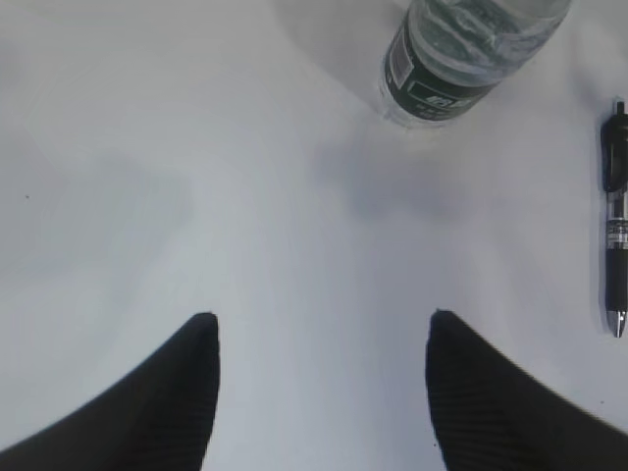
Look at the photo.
how far away is the point at x=238, y=309 from the camera in this shot
In centimetres, please. A rough figure will do.
28 centimetres
How far into the scene is the point at x=538, y=208, counting from the camera, in centimetres? A rough figure will do.
29 centimetres
Tell me the distance between the point at x=238, y=309 and the point at x=538, y=208. In centimetres, please. A rough figure will do.
19 centimetres
how far away is the point at x=329, y=351 from the point at x=546, y=187
In centimetres, please. A rough figure will do.
16 centimetres
Could you estimate how far the point at x=407, y=451 is from the camera, in centimetres? A rough figure will do.
27 centimetres
What's the 3D distance the point at x=165, y=290 to the point at x=600, y=363, in centimetres? A rough figure will do.
26 centimetres
please estimate depth for the point at x=600, y=363
In centimetres, please. A rough figure will do.
29 centimetres
